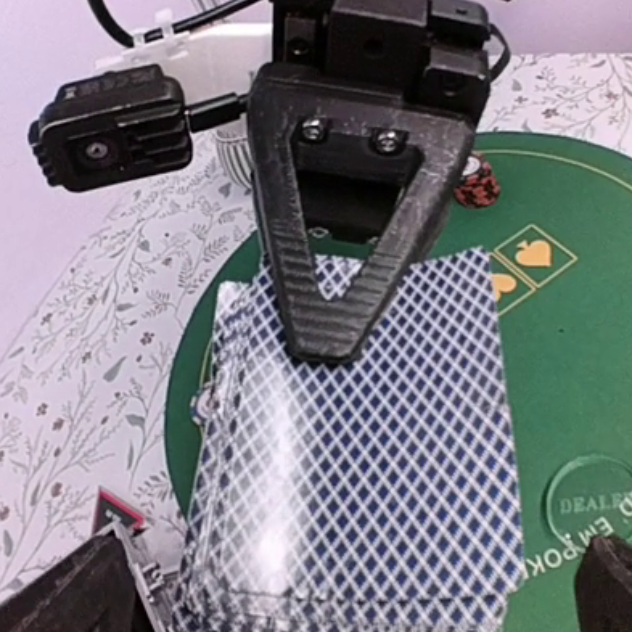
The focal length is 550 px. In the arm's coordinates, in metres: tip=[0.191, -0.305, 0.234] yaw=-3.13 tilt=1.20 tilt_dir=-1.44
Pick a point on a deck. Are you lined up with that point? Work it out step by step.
Deck: at (357, 480)
Where the gripper would land if it went straight down: (359, 576)
Gap right in the image ≈ 0.000 m
Gap up in the image ≈ 0.020 m
Image right, in the arm's axes = (cos(yaw), sin(yaw)) = (cos(-3.13), sin(-3.13)) = (-1.000, -0.012)
Image up, in the arm's axes = (-sin(yaw), cos(yaw)) = (0.012, -1.000)
Move = gap right × image right + gap up × image up = 0.000 × (-1.000, -0.012) + 0.020 × (0.012, -1.000) = (0.000, -0.020) m
Target = tip + move = (0.191, -0.305) + (0.000, -0.020) = (0.191, -0.325) m
Distance to move = √(0.000² + (-0.020)²) = 0.02000 m
Lined up (within 0.02 m)? 0.02000 ≥ 0.02, so no
